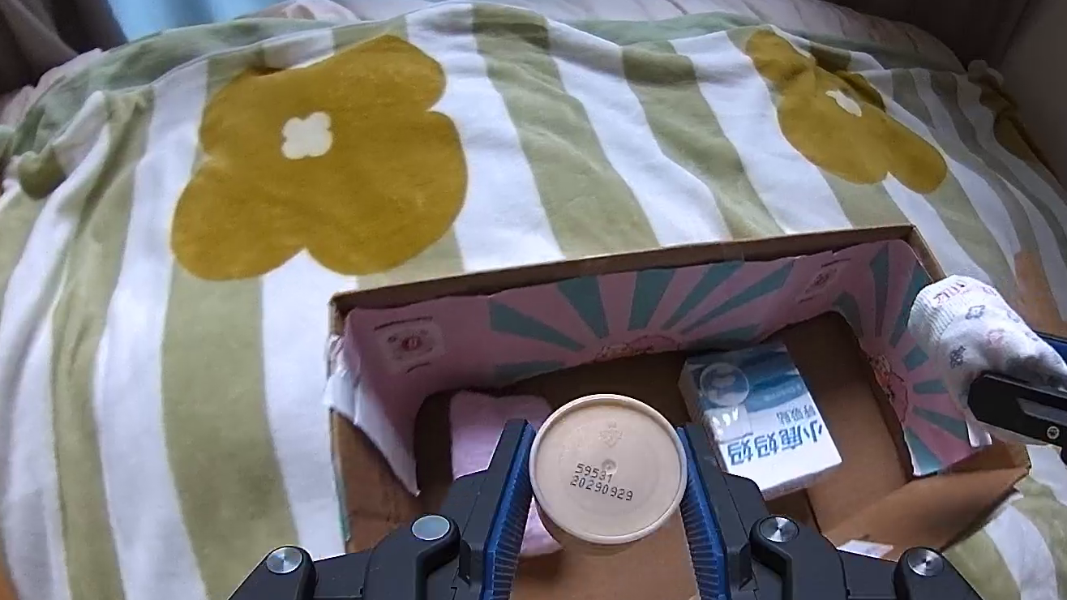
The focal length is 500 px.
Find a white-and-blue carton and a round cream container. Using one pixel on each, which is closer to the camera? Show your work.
White-and-blue carton: at (760, 418), depth ≈ 25.7 cm
Round cream container: at (607, 481), depth ≈ 10.1 cm
Compare the depths: 10.1 < 25.7
Closer to the camera: round cream container
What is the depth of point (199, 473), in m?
0.199
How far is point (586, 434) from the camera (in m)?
0.107
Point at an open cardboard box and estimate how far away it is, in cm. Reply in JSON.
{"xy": [622, 268], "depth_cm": 21.7}
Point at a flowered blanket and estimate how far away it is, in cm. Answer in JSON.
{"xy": [322, 171], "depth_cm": 32.1}
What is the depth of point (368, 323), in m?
0.192
